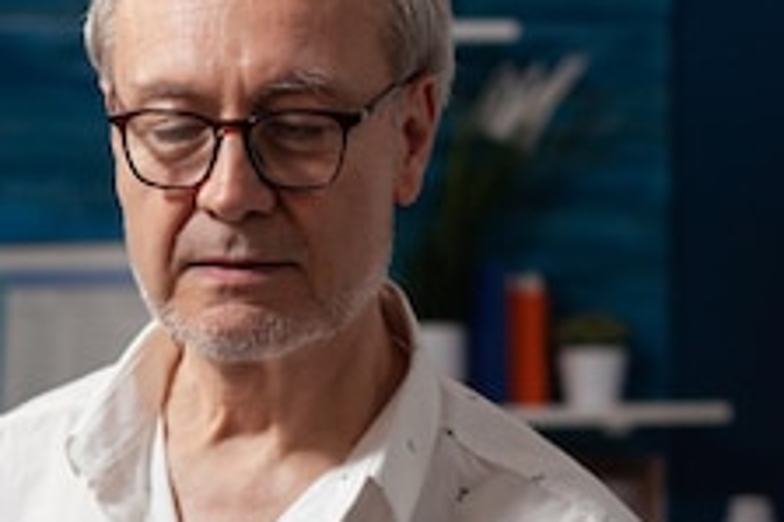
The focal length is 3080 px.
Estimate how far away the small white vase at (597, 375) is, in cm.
468.8
